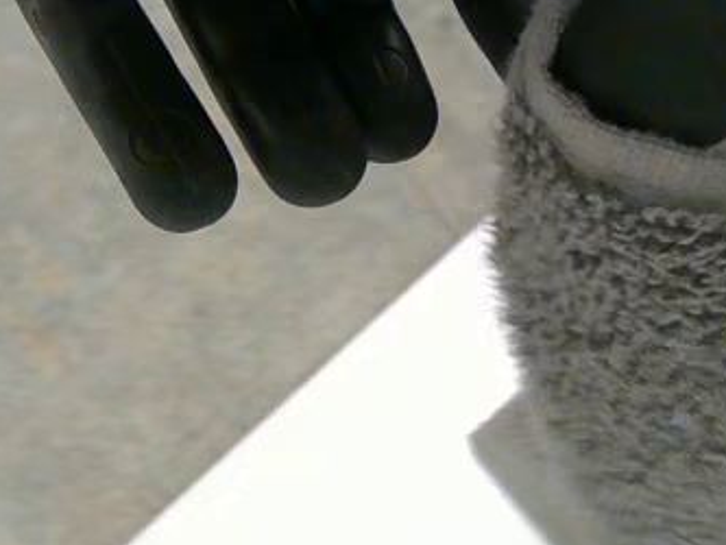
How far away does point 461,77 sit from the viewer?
2.366ft

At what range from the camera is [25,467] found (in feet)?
2.157

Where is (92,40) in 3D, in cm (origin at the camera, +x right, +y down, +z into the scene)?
(-3.8, -3.2, 11.9)

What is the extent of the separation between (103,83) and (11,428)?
59.4cm

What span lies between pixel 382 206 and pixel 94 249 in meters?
0.229

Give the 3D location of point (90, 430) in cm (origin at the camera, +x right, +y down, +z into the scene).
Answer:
(-20.5, 11.9, 66.8)

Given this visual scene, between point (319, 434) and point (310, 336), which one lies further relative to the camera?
point (310, 336)

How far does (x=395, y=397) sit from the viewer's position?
1.834 feet

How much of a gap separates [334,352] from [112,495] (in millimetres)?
202

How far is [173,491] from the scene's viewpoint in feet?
2.260

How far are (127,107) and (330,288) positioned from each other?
1.941 feet

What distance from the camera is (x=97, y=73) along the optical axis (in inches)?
4.69

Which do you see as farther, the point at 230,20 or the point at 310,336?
the point at 310,336

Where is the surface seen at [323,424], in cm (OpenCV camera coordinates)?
(-2.7, 10.5, 60.7)

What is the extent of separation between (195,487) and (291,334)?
13.8 centimetres

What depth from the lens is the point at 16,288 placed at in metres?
0.641

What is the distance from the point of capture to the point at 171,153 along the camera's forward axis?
0.119 metres

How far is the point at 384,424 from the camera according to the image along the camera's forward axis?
1.755ft

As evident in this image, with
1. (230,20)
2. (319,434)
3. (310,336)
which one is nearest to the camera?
(230,20)

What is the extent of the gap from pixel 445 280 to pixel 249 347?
0.543ft

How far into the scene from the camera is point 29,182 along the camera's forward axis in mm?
634

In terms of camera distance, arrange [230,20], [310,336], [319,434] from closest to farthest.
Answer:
[230,20]
[319,434]
[310,336]
